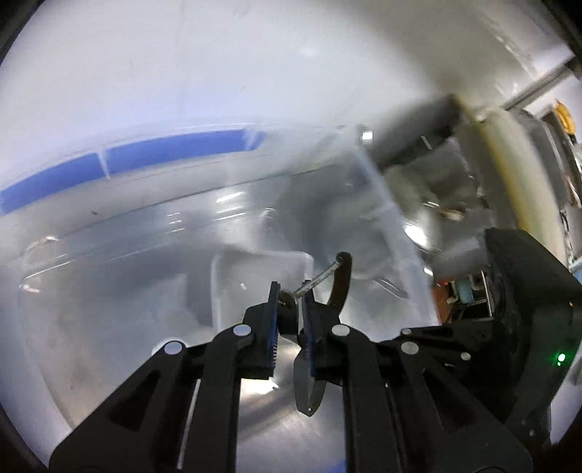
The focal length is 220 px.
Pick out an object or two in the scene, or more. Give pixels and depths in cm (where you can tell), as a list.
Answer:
- blue rim strip (175,149): 14.4 cm
- peeler (324,277)
- small clear rectangular container (255,262)

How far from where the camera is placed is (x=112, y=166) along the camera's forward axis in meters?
0.118

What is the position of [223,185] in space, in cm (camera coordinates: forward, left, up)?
(27.1, 8.6, 6.3)

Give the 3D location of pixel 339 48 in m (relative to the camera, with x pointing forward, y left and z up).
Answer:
(0.130, -0.039, 0.151)

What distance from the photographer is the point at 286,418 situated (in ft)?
0.659

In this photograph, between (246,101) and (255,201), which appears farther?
(255,201)

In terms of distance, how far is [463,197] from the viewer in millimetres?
284

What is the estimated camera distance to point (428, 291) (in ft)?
0.560

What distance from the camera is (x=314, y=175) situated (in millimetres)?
327

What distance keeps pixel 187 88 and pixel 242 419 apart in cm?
31.4

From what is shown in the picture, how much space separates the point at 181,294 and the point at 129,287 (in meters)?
0.059

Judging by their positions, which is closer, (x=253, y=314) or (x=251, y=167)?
(x=253, y=314)

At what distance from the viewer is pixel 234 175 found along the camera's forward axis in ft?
0.881

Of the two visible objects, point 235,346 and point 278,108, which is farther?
point 278,108

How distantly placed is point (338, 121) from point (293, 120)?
0.068 m

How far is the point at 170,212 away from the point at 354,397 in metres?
0.249

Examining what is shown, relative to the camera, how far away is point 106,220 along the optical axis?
18.6 centimetres

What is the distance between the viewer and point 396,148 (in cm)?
37.5
